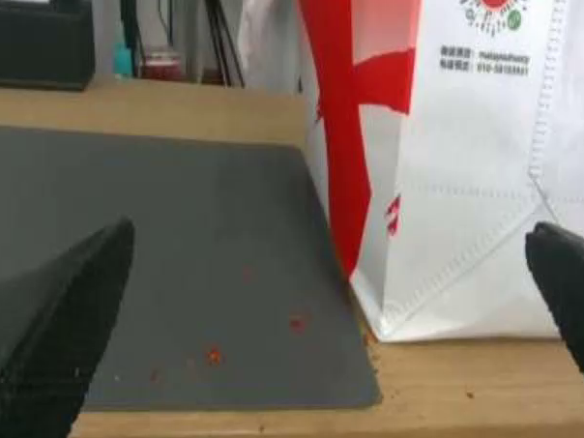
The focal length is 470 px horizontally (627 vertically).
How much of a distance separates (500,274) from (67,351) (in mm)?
300

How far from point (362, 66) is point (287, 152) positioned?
32.6 centimetres

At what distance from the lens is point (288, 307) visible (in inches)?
14.20

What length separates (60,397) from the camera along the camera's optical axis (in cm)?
8.4

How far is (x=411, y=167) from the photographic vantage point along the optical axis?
0.303 metres

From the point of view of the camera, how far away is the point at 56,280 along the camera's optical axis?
89 mm

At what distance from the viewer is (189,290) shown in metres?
0.365

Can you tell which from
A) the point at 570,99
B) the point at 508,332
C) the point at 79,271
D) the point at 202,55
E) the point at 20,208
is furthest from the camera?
the point at 202,55

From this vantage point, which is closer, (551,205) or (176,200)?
(551,205)

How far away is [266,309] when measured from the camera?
0.356 meters

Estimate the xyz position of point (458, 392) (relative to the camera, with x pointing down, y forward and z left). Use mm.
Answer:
(85, 305, -110)

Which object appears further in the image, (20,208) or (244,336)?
(20,208)

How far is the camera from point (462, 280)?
0.323m

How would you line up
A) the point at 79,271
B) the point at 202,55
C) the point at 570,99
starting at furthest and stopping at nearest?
the point at 202,55 > the point at 570,99 > the point at 79,271

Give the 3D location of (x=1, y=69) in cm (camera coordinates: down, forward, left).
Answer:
(-16.7, 69.6, 43.2)

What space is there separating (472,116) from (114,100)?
1.902 ft

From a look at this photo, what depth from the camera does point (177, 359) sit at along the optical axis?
0.306 m

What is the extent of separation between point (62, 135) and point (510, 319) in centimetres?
52.1

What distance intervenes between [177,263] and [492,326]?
9.79 inches

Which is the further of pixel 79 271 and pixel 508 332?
pixel 508 332

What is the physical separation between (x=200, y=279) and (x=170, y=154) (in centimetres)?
23.6

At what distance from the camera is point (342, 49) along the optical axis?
0.323 m

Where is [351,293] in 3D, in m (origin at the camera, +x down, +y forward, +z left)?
(0.045, 0.380, -0.048)
